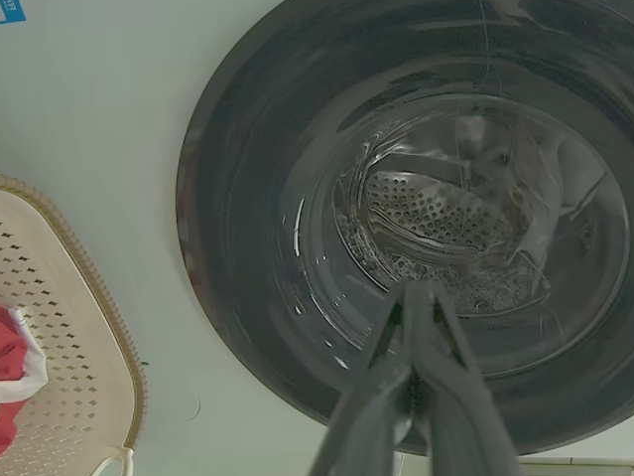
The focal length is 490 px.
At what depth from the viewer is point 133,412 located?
1.697 ft

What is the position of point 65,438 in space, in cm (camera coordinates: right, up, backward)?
(-25.2, -20.3, -51.7)

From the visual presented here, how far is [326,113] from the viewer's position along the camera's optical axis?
394 millimetres

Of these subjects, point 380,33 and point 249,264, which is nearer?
point 380,33

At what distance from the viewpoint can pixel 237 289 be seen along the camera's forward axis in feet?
1.53

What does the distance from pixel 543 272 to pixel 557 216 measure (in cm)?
6.4

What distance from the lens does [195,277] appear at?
1.514 feet

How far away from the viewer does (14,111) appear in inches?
18.50

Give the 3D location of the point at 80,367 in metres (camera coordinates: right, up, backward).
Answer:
(-0.231, -0.128, -0.512)

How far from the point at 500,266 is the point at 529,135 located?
0.14m

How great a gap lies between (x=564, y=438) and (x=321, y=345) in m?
0.28

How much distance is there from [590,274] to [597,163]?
11.2cm

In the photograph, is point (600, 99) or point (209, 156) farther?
point (209, 156)

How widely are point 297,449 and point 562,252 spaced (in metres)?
0.40

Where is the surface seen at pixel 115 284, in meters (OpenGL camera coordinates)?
(-0.203, -0.049, -0.534)

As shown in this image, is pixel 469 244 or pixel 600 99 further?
pixel 469 244

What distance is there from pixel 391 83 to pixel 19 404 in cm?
46.7

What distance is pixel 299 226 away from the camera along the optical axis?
0.46m

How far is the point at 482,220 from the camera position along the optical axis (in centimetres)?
44.7

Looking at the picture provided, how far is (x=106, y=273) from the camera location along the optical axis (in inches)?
20.84

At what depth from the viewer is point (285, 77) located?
1.227ft
